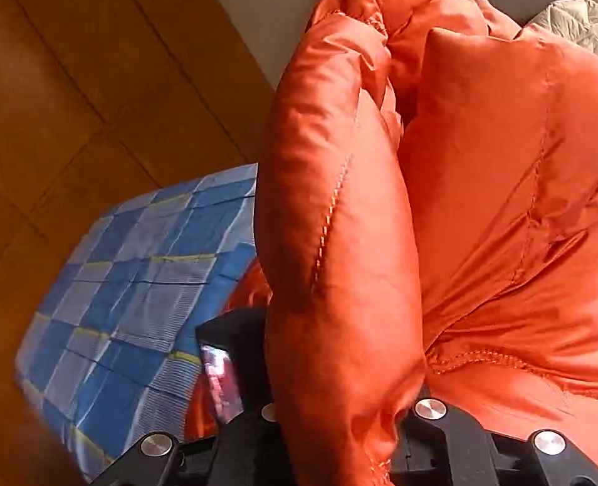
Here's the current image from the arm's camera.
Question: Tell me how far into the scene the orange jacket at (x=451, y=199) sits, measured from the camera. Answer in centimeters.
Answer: 11.9 cm

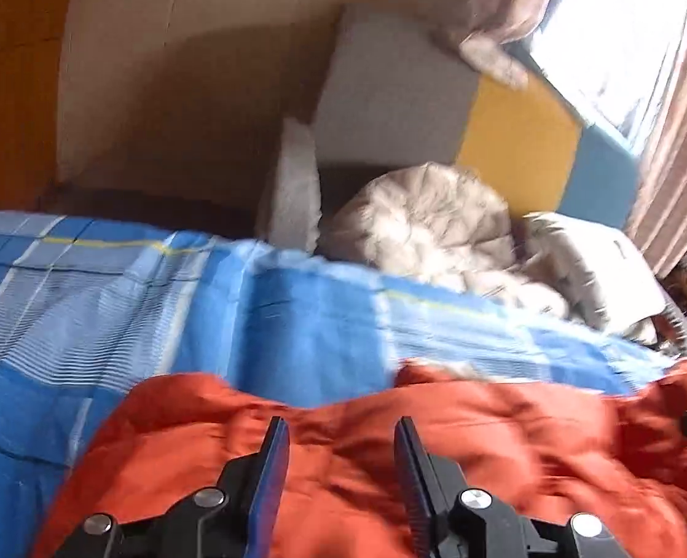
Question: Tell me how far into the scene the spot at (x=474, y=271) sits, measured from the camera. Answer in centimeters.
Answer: 71.1 cm

